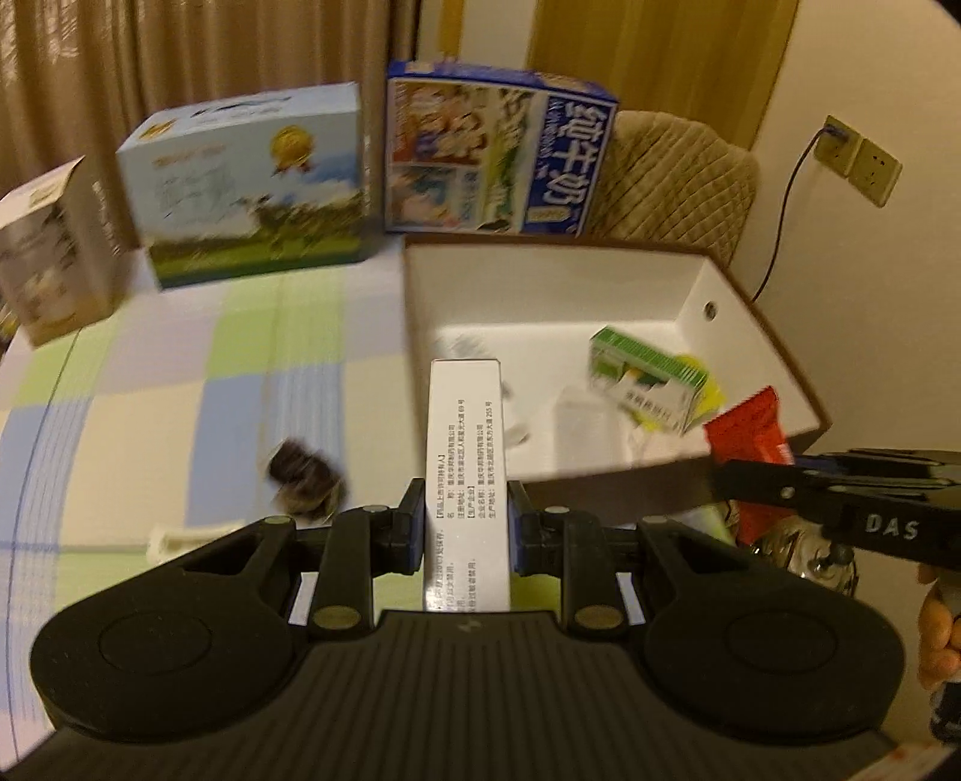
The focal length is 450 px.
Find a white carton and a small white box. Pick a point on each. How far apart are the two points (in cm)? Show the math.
White carton: at (465, 474), depth ≈ 13.9 cm
Small white box: at (465, 431), depth ≈ 14.7 cm
Gap in the image plane ≈ 1.3 cm
Depth gap = 14.7 − 13.9 = 0.8 cm
Total distance = √(gap in the image plane² + depth gap²) = √(1.3² + 0.8²) = 1.5 cm
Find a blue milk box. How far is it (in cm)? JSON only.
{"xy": [499, 155], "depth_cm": 50.6}
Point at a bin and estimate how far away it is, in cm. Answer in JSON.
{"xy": [745, 312], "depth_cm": 40.1}
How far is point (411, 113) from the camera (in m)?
0.453
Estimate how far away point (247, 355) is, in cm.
42.3
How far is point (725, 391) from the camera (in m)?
0.442
